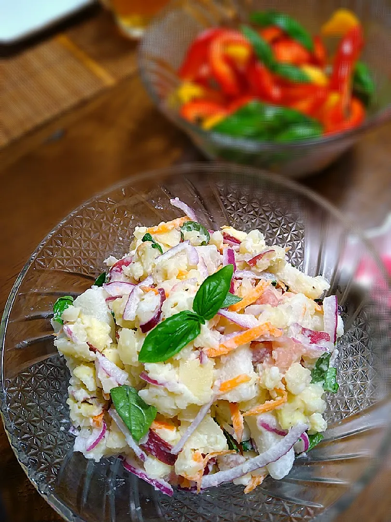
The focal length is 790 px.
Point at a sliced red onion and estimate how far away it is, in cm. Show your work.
Position in the image: (256, 460)
Opposite edges: (203, 488), (307, 427)
Apparent span = √((307 - 203)² + (488 - 427)²) = 121 px
True span ≈ 5.5 cm
Distance from the camera = focal length × true span / apparent span = 790 × 5.5 / 121 = 35.9 cm
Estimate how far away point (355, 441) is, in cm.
37.6
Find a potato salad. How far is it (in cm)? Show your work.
Position in the image: (200, 357)
Opposite edges: (66, 363), (336, 351)
Apparent span = √((336 - 66)² + (363 - 351)²) = 270 px
True span ≈ 12.4 cm
Distance from the camera = focal length × true span / apparent span = 790 × 12.4 / 270 = 36.3 cm
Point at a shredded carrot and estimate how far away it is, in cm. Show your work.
Position in the image: (244, 339)
Opposite edges: (206, 354), (278, 328)
Apparent span = √((278 - 206)² + (354 - 328)²) = 77 px
True span ≈ 3.4 cm
Distance from the camera = focal length × true span / apparent span = 790 × 3.4 / 77 = 34.9 cm
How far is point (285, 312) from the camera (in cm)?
36.5
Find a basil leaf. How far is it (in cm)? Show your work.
Position in the image: (170, 337)
Opposite edges: (138, 360), (198, 315)
Apparent span = √((198 - 138)² + (360 - 315)²) = 75 px
True span ≈ 3.3 cm
Distance from the camera = focal length × true span / apparent span = 790 × 3.3 / 75 = 34.8 cm
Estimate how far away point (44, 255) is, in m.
0.413
